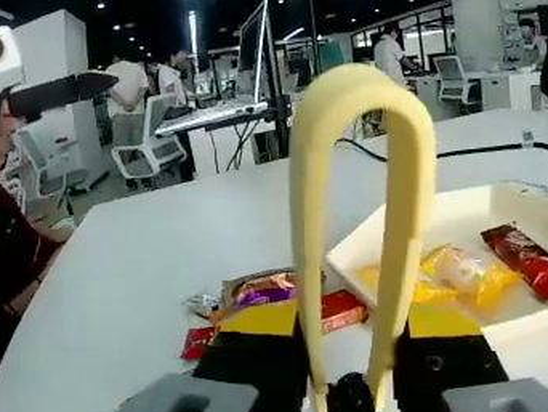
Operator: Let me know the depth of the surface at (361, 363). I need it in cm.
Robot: ~18.4 cm
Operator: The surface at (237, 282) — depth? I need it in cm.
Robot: ~27.6 cm
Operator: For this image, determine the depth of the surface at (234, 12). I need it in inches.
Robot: ~187.1 in
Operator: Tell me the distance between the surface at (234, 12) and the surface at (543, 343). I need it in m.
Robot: ~5.643 m
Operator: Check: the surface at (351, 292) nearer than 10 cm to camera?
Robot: no
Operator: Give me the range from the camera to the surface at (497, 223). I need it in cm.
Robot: ~27.1 cm
